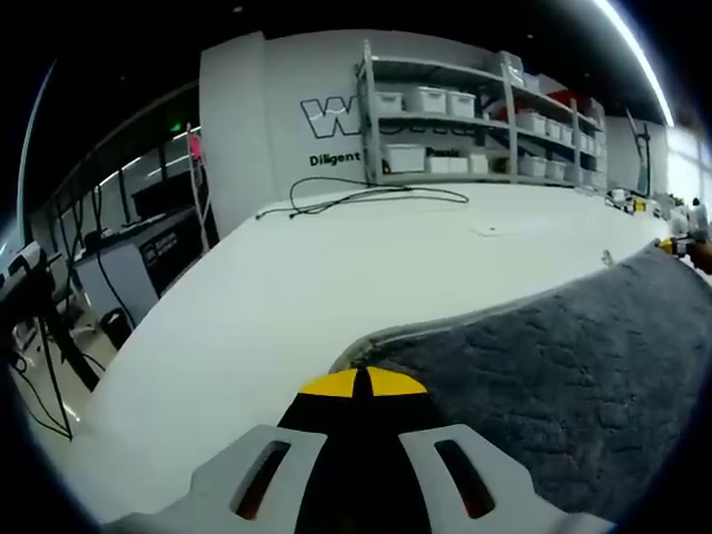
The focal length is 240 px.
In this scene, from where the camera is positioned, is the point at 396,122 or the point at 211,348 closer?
the point at 211,348

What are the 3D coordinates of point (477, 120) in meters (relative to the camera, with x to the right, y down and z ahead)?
(1.089, -1.355, 1.703)

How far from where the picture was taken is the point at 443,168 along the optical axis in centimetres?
217.7

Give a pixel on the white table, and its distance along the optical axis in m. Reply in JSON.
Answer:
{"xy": [290, 290], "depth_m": 0.224}

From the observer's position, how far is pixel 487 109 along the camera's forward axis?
221.0 cm

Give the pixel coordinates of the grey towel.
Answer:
[566, 367]

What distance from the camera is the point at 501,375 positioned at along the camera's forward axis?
0.100 meters

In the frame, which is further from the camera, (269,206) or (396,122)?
(396,122)

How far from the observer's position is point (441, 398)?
0.095 m

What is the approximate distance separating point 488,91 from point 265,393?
3392 mm

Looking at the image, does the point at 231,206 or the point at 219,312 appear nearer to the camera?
the point at 219,312

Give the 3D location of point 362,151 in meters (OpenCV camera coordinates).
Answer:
(0.011, -1.214, 2.313)

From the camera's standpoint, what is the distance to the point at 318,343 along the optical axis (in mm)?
155

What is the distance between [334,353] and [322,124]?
2526 mm

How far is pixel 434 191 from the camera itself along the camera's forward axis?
693 mm

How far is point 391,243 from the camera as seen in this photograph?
0.314 m

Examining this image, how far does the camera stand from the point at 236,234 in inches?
18.50

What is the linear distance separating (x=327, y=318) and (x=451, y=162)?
246.8 centimetres

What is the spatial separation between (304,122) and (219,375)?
2.538 metres
